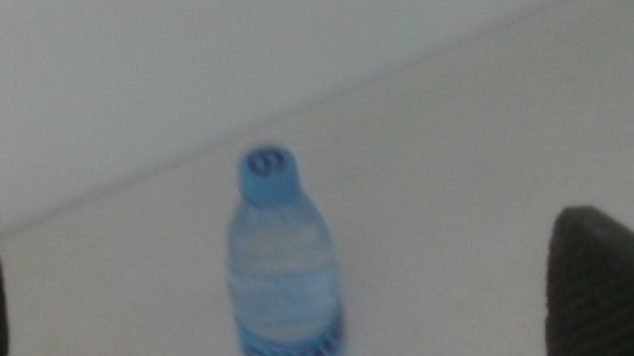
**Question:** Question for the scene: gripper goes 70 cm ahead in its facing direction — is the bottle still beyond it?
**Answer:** No

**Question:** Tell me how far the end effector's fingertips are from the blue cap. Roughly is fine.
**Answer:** 34 cm

